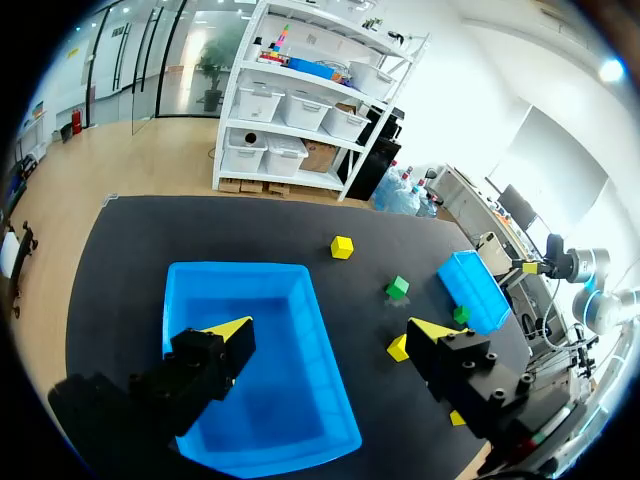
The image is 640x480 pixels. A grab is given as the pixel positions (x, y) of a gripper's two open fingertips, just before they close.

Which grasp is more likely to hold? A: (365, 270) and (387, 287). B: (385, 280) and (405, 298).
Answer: B

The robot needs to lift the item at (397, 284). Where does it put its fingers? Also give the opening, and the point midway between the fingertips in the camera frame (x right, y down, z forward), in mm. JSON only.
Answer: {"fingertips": [[384, 282], [404, 298]], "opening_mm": 54, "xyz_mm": [126, 89, 387]}

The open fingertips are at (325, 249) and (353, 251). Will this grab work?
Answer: Yes

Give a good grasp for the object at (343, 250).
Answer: [[334, 236], [346, 266]]

